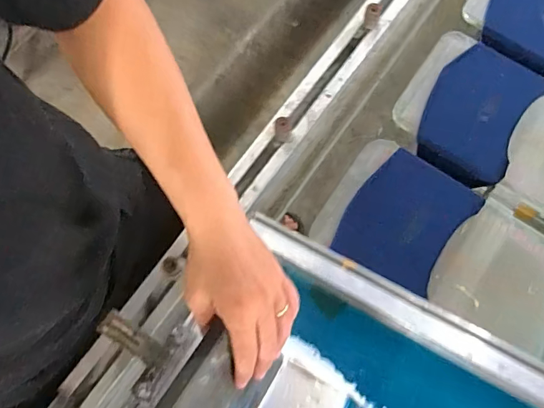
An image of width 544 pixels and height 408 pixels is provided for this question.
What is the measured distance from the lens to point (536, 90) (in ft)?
2.189

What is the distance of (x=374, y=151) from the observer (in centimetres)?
62.4

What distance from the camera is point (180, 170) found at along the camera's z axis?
1.281ft

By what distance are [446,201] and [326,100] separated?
221 mm

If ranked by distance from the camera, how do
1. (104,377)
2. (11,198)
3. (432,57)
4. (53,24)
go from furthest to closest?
(432,57)
(104,377)
(53,24)
(11,198)

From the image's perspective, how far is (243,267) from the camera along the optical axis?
393mm

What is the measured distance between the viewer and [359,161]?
623 mm

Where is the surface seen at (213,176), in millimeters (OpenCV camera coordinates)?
(-54, -26, 406)

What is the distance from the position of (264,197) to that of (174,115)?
0.791 ft

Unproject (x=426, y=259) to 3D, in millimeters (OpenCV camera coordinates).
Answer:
(207, 74, 588)

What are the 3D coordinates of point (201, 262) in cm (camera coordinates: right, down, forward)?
(-6.2, 5.1, 39.2)

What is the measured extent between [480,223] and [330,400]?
12.28 inches

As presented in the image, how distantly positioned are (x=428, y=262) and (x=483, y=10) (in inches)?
16.99

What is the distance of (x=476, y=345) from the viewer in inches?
19.27

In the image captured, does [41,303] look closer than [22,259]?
No

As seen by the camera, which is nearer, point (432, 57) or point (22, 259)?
point (22, 259)

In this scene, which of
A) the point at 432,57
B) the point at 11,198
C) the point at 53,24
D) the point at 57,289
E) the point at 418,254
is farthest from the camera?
the point at 432,57

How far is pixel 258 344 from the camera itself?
0.404m

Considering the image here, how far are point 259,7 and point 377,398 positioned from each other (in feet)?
5.379

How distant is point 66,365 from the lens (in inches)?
20.96

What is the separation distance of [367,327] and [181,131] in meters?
0.316

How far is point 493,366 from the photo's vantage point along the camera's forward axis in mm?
480

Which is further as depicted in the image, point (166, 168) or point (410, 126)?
point (410, 126)
